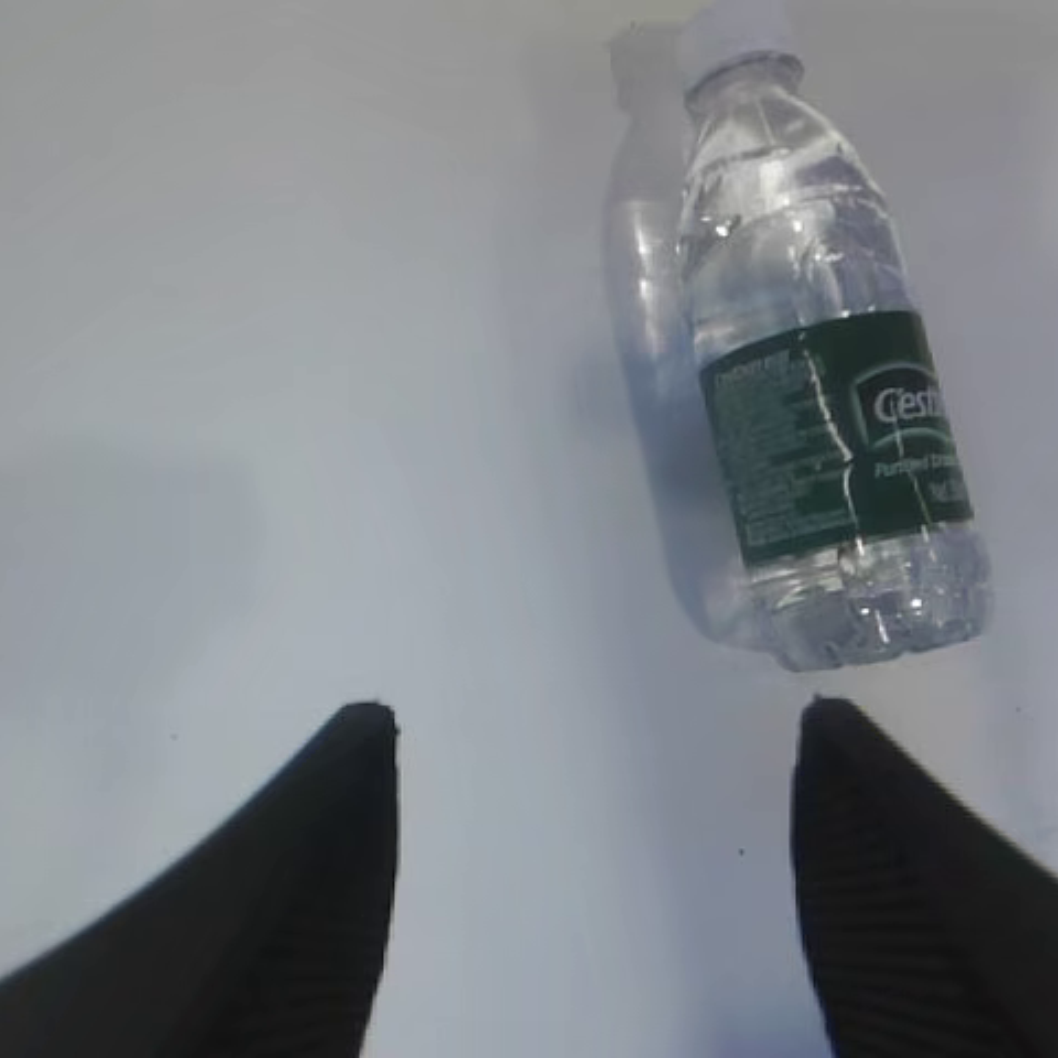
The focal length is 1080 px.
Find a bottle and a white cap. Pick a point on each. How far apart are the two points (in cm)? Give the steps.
Bottle: at (836, 452), depth ≈ 26.0 cm
White cap: at (710, 38), depth ≈ 29.1 cm
Offset in the image plane ≈ 11.5 cm
Depth offset = 29.1 − 26.0 = 3.1 cm
Total distance = √(offset in the image plane² + depth offset²) = √(11.5² + 3.1²) = 11.9 cm
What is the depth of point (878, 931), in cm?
9.2
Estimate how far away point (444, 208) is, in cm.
32.0
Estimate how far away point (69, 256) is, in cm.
30.9
